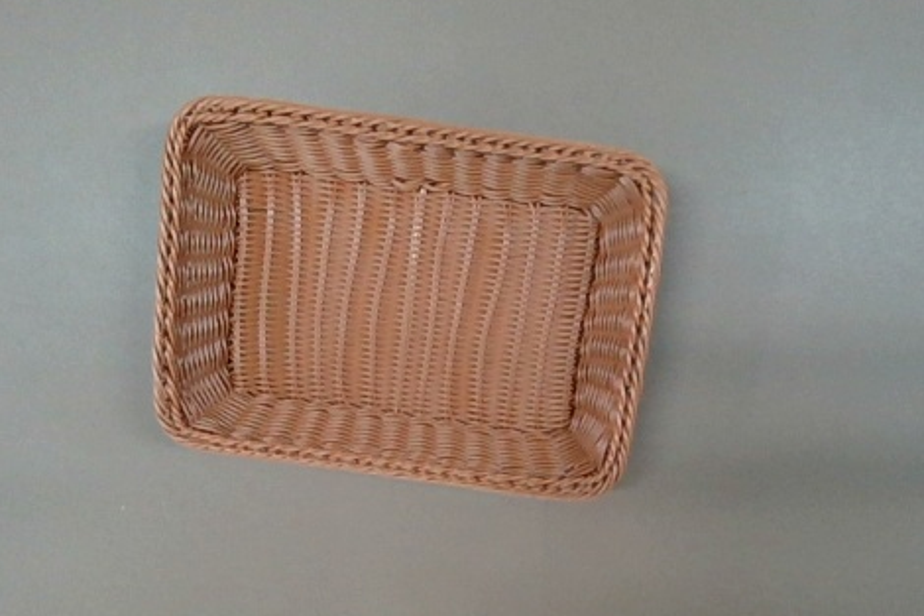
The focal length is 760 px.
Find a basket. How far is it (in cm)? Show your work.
Position in the image: (402, 298)
Opposite edges: (159, 263), (647, 332)
Size in the image = √((647 − 159)² + (332 − 263)²) = 493 px
Real size ≈ 34.5 cm
Depth = focal length × real size / size in the image = 760 × 34.5 / 493 = 53.2 cm
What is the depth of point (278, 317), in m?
0.592
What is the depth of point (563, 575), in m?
0.630
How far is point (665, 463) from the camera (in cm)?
61.2
